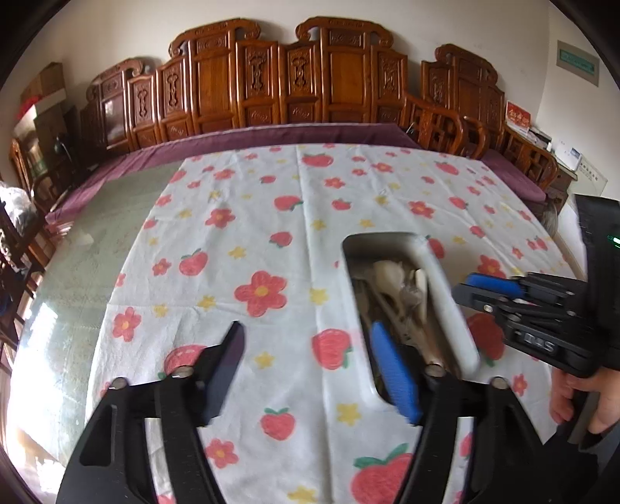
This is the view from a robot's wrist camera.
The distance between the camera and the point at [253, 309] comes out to 11.3 in.
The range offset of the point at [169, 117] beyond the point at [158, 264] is 25.4 in.
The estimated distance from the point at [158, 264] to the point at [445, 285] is 16.3 in.
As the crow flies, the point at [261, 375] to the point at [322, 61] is 52.5 in.
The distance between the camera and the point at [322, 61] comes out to 35.1 in.
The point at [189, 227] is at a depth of 15.3 in.
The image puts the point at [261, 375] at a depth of 9.2 in.
